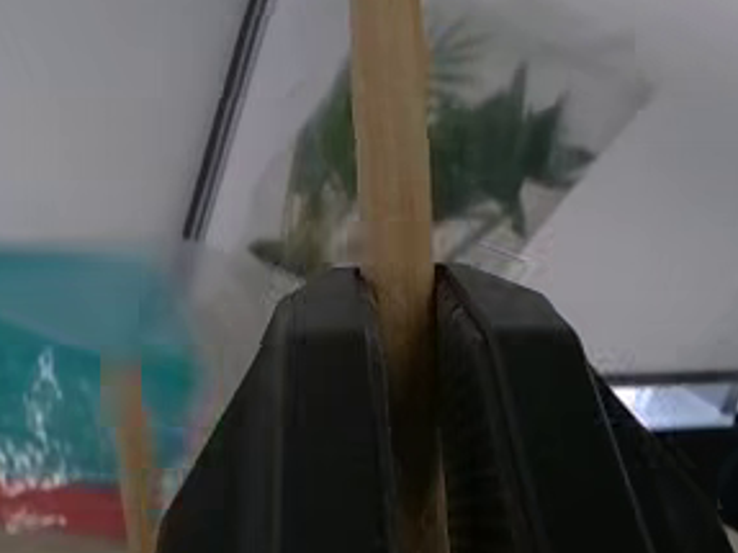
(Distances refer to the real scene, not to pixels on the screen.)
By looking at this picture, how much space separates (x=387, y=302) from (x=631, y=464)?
0.03 metres

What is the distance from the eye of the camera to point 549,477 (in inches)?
2.64

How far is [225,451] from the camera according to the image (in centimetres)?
7.1

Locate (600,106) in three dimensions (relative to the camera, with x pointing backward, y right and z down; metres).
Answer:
(-0.764, 0.171, -0.127)

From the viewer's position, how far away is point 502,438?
0.07m

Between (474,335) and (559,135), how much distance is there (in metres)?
0.70

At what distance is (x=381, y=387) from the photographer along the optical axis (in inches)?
2.91

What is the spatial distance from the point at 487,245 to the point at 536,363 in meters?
0.71

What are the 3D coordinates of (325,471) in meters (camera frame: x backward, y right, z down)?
(-0.066, -0.003, 0.013)

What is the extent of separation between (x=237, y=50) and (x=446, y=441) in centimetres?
89.1

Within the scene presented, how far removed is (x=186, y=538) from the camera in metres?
0.07

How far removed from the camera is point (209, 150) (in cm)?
96.0

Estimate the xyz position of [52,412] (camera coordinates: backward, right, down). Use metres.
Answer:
(-0.469, -0.147, 0.063)

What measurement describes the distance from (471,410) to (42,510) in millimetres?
440

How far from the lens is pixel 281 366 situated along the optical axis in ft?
0.25

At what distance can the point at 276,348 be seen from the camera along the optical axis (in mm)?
78

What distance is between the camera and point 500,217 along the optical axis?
78.3 centimetres
